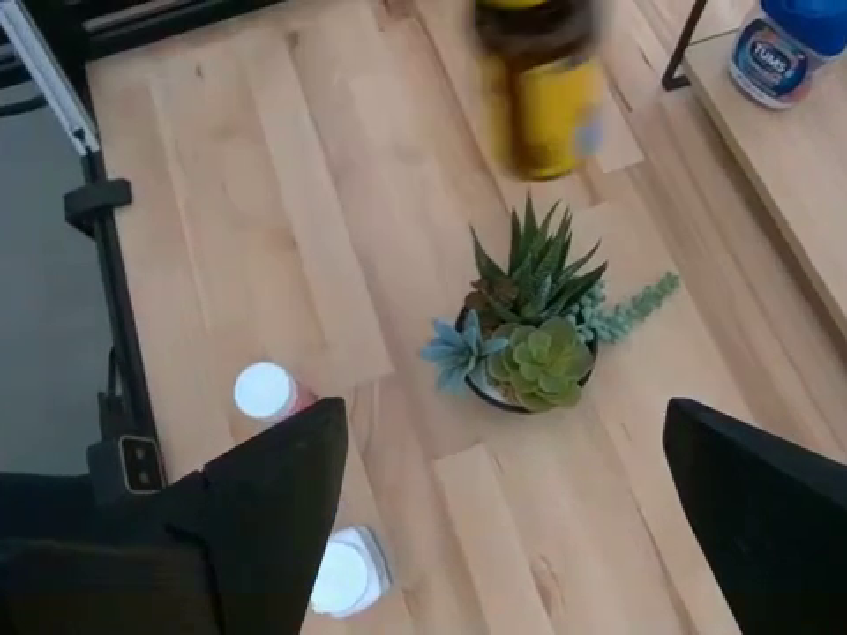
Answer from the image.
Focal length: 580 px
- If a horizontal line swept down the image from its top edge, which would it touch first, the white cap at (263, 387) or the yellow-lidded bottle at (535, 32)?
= the yellow-lidded bottle
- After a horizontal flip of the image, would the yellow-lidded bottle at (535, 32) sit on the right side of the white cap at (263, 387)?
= no
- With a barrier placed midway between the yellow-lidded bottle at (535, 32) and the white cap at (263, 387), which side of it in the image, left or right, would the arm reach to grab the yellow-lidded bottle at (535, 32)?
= right
